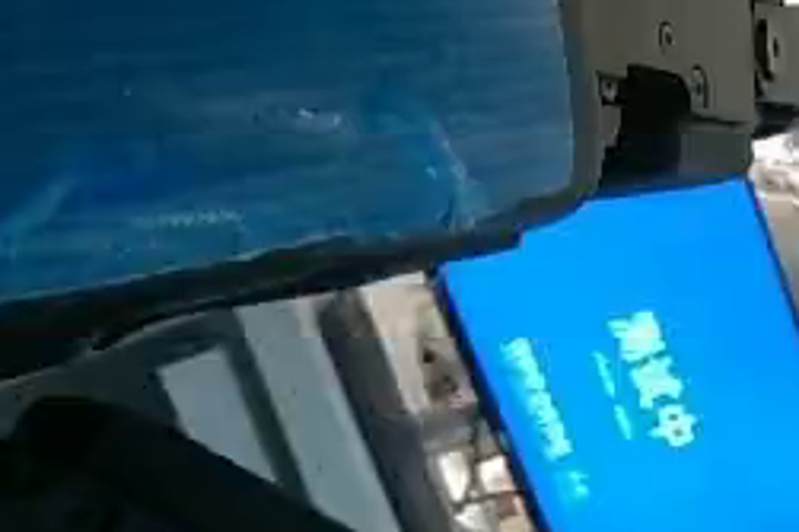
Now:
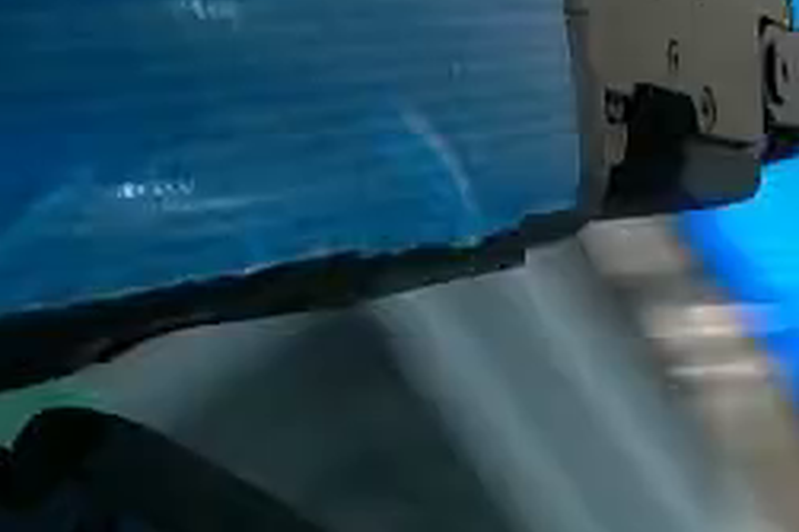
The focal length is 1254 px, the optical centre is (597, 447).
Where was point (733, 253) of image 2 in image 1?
[515, 413]
